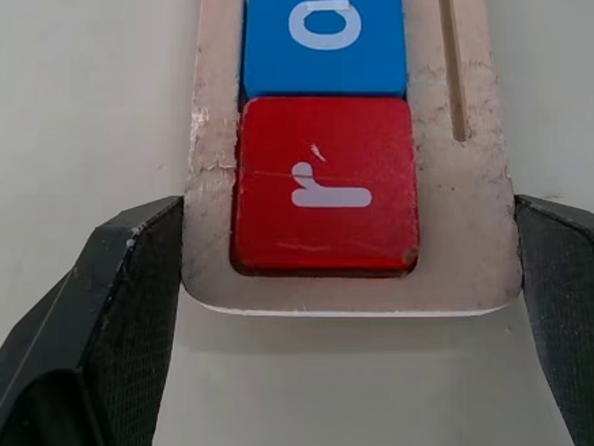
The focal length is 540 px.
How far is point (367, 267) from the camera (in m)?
0.09
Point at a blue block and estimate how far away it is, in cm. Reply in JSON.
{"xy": [322, 22], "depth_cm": 10.3}
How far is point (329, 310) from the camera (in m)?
0.09
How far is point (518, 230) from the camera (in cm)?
9.5
